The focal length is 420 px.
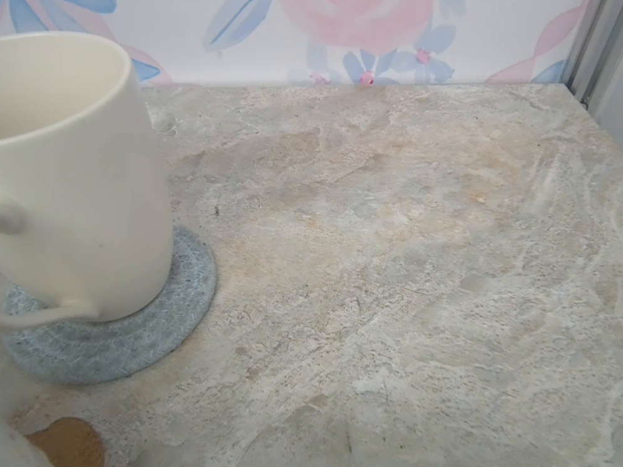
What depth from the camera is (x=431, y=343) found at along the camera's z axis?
0.207 metres

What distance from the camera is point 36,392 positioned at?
0.197 m

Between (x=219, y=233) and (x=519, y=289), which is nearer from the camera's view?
(x=519, y=289)

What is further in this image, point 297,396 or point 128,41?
point 128,41

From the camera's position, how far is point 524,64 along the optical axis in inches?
16.87

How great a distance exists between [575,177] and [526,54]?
0.594ft

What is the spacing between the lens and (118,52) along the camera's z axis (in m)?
0.178

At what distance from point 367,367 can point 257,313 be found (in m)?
0.064

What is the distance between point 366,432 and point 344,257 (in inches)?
3.88

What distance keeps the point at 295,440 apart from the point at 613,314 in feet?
0.594

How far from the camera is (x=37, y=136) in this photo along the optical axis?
0.138 m

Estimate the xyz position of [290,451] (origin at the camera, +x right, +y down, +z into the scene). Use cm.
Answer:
(-0.9, 8.7, 17.4)

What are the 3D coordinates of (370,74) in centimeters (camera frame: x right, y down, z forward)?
(6.1, -14.8, 43.3)

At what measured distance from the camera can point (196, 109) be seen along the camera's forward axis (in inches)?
14.49

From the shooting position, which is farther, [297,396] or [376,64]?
[376,64]

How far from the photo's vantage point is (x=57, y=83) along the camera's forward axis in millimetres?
199

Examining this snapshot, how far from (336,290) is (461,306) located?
6.9 cm

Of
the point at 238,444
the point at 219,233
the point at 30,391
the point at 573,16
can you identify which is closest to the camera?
the point at 238,444

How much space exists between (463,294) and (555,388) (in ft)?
0.208

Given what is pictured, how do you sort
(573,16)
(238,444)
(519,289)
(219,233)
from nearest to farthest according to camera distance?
(238,444)
(519,289)
(219,233)
(573,16)

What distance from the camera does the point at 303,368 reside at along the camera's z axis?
0.658 ft

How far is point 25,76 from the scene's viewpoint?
0.195 metres

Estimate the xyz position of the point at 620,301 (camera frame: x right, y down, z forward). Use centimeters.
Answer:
(17.4, 3.6, 22.1)
